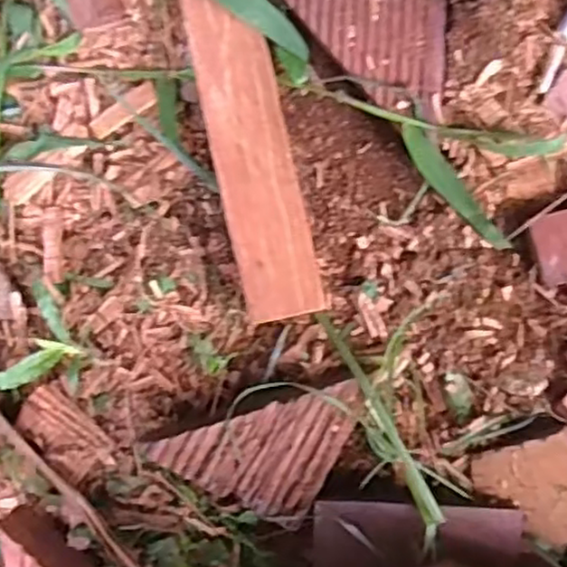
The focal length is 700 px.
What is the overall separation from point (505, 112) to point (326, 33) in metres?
0.085

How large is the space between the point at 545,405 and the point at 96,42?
254 mm

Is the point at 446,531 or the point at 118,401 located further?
the point at 118,401

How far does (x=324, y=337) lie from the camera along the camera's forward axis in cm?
29.7

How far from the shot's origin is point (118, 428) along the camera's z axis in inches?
12.00

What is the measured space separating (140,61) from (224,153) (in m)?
0.073

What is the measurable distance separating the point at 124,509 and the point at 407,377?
13.3 cm

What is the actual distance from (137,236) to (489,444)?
0.579 ft

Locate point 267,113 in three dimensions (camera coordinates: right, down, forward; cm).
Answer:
(-0.7, -6.9, 28.2)

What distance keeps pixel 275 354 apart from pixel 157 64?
0.142 m

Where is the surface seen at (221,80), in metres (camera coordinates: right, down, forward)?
(-0.026, -0.084, 0.286)

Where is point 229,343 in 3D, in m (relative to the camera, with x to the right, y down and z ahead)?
(-0.023, 0.026, 0.303)

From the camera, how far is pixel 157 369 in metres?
0.303

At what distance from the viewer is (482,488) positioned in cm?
28.9

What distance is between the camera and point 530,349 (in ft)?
0.966

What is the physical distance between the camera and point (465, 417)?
0.961 ft

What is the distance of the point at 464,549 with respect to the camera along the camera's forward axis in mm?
275

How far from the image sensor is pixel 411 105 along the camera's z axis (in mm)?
294

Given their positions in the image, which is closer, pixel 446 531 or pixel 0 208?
pixel 446 531

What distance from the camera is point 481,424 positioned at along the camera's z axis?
291 millimetres

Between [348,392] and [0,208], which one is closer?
[348,392]
